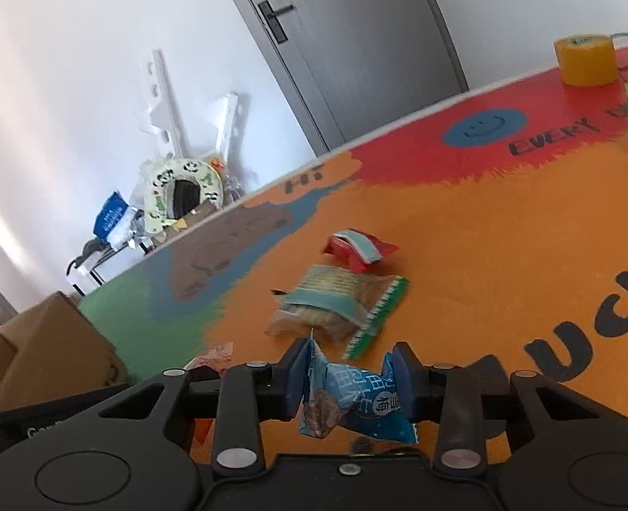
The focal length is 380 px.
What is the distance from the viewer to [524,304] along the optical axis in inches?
6.90

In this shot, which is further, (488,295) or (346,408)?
(488,295)

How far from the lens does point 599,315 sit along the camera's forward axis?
0.475ft

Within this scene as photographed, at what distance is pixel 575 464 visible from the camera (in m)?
0.045

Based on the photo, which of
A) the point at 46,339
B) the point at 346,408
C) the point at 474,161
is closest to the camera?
the point at 346,408

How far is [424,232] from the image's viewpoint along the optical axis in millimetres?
265

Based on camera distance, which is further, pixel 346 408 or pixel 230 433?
pixel 346 408

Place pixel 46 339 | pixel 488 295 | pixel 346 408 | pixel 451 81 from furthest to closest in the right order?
pixel 451 81, pixel 46 339, pixel 488 295, pixel 346 408

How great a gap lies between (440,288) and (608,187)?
5.64 inches

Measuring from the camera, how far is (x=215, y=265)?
39.2 centimetres

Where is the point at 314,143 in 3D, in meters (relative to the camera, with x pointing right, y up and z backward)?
(-0.004, 0.559, -1.864)

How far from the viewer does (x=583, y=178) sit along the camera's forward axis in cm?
22.0

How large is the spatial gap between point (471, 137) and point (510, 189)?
0.115m

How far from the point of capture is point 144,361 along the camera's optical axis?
1.033 feet

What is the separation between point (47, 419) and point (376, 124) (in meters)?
1.896

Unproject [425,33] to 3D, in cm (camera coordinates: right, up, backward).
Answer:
(52.0, 108.9, -158.1)

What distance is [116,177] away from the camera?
1.861m

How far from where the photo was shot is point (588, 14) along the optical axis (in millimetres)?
609

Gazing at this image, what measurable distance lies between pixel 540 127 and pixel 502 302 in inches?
8.63

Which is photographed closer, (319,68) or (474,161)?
(474,161)

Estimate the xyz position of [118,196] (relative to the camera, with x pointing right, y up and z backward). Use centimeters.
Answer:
(-109.0, 32.3, -190.1)

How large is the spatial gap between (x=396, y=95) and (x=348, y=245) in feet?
5.716

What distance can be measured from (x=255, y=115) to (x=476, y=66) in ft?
3.516
